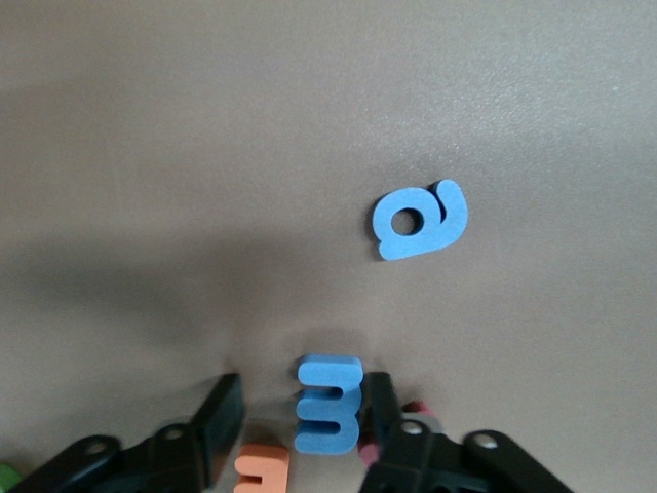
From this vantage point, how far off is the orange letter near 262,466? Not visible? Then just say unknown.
150 millimeters
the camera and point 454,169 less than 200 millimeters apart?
Yes
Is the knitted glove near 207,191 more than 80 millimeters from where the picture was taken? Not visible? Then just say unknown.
unknown
